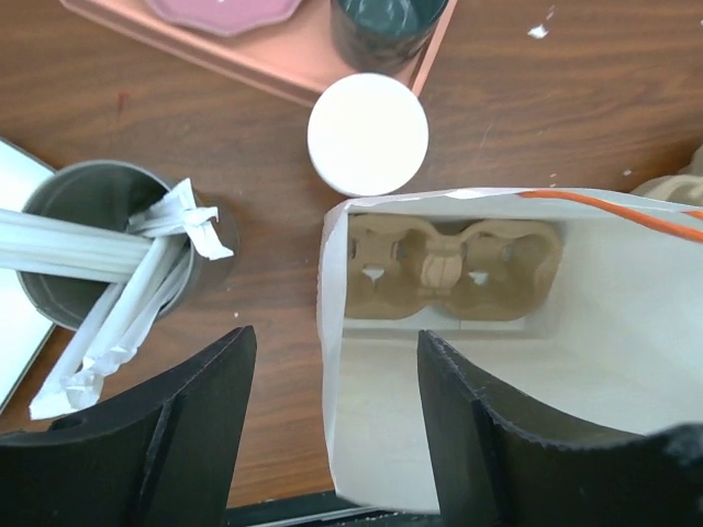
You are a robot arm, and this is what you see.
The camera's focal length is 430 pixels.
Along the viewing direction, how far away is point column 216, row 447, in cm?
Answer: 10.6 centimetres
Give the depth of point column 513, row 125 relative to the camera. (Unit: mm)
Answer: 433 millimetres
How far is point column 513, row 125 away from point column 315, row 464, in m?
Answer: 0.401 metres
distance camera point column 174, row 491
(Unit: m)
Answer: 0.082 metres
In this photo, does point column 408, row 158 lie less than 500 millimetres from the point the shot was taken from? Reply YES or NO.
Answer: YES
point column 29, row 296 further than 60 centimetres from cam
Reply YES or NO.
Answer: NO
